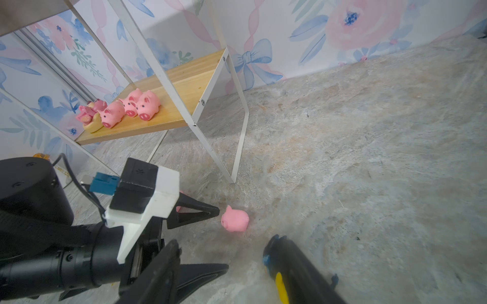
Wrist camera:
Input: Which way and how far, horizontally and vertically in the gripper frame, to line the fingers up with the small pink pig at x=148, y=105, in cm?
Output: Left by 12.9 centimetres and up by 3.3 centimetres
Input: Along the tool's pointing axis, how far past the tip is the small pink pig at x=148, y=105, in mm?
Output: 194 millimetres
